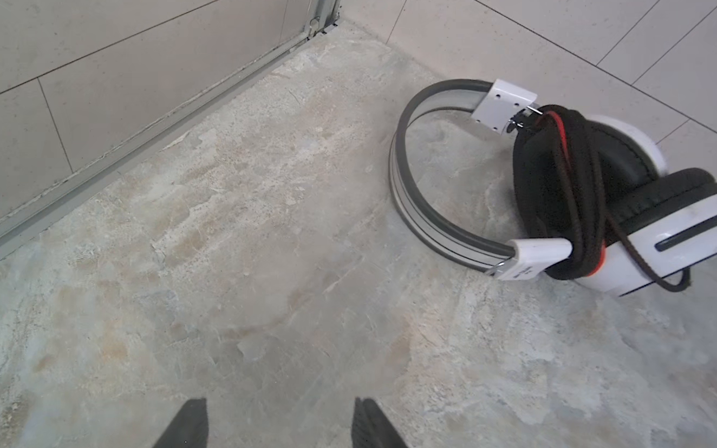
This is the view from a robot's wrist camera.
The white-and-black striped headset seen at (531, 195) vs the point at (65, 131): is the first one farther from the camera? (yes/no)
yes

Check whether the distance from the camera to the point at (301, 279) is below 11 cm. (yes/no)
no

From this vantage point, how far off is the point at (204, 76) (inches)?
13.9 in

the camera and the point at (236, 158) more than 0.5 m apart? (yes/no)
no

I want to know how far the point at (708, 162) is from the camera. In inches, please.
18.1 in

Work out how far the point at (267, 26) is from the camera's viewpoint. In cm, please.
41.0 cm

